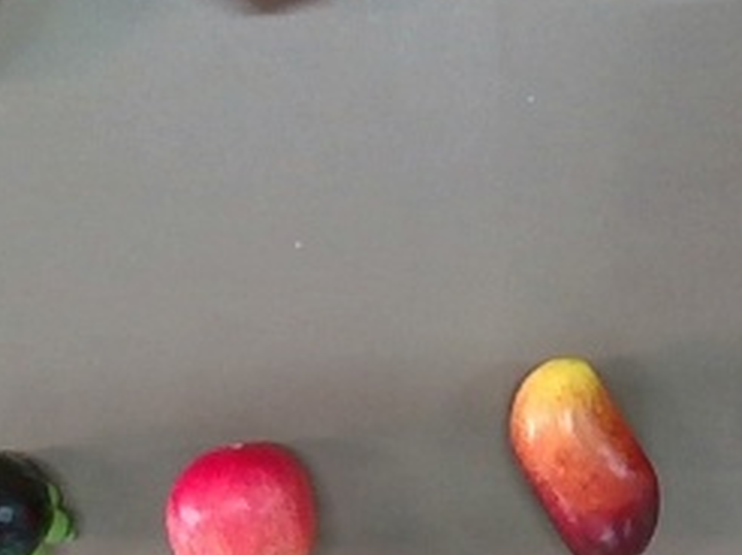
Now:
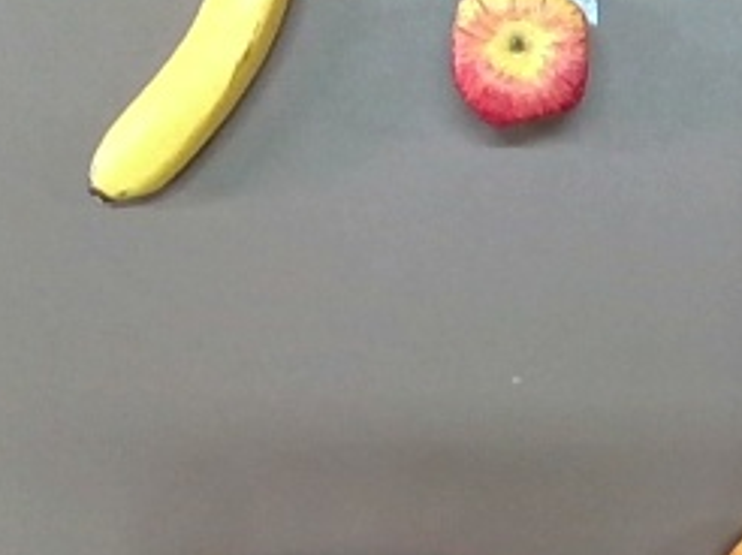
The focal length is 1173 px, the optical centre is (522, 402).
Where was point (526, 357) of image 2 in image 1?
[304, 221]
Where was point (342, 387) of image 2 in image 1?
[127, 265]
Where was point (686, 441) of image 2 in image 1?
[466, 289]
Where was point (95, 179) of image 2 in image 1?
out of view
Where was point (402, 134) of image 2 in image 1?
[155, 8]
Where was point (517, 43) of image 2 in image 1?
out of view
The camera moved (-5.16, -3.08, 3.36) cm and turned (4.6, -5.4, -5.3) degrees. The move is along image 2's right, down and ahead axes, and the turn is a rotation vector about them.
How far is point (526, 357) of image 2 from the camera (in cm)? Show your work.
Same point in image 1: (304, 221)
Lens distortion: small
With the camera's turn undone = (304, 221) rotated by (-4.6, 5.4, 5.3) degrees = (431, 304)
Parallax in x = 431 - 526 = -95 px
Pixels from centre = 431 - 522 = -91 px
Depth = (focal length * move right - pixels from centre * move ahead) / parallax = (1173 * (-5.16) - (-91) * 3.36) / (-95) = (-6052.68 - (-305.76)) / (-95) = -5746.92 / (-95) = 60.5 cm
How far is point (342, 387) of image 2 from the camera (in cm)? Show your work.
Same point in image 1: (127, 265)
Lens distortion: small
With the camera's turn undone = (127, 265) rotated by (-4.6, 5.4, 5.3) degrees = (258, 332)
Parallax in x = 258 - 342 = -84 px
Pixels from centre = 258 - 522 = -264 px
Depth = (focal length * move right - pixels from centre * move ahead) / parallax = (1173 * (-5.16) - (-264) * 3.36) / (-84) = (-6052.68 - (-887.04)) / (-84) = -5165.64 / (-84) = 61.5 cm
